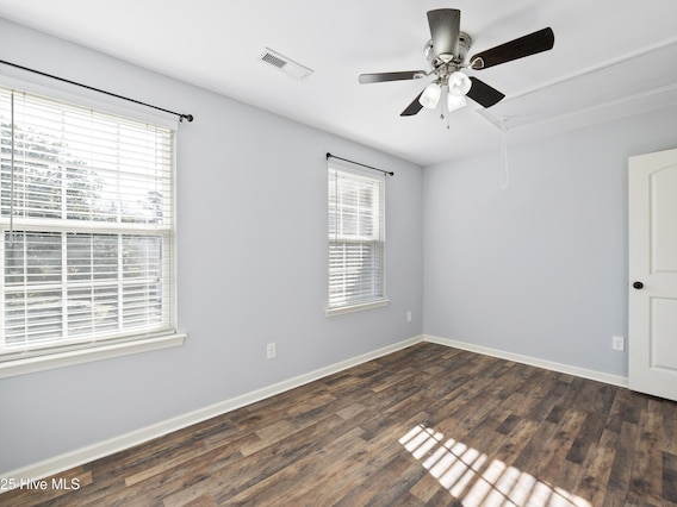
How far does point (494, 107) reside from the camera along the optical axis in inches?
107

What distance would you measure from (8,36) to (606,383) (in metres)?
5.03

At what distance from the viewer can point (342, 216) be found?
3.53 metres

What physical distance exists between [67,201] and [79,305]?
62 centimetres

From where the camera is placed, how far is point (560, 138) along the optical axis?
3286 millimetres

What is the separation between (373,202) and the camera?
3907mm

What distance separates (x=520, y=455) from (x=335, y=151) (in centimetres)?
295

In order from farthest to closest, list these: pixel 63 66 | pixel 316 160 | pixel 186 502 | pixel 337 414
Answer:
pixel 316 160
pixel 337 414
pixel 63 66
pixel 186 502

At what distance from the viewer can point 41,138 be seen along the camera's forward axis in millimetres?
1923

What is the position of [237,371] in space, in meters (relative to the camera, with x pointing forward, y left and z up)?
(2.68, 0.80, -0.96)

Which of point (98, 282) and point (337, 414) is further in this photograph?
point (337, 414)

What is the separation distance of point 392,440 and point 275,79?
8.64 feet

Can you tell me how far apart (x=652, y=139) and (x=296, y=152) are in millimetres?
3184

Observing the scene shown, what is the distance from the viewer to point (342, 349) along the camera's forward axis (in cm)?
347

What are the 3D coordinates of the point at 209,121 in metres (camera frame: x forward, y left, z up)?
(2.54, 0.97, 1.00)

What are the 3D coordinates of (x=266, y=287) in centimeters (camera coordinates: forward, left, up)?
(285, 61, -29)

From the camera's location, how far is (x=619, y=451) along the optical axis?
1949 millimetres

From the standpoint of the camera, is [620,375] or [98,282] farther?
[620,375]

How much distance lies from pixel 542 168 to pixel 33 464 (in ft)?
15.2

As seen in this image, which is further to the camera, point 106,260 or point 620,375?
point 620,375

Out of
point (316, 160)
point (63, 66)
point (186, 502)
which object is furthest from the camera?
point (316, 160)

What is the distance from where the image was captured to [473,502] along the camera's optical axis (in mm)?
1623

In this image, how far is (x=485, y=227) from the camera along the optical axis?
3.89 meters
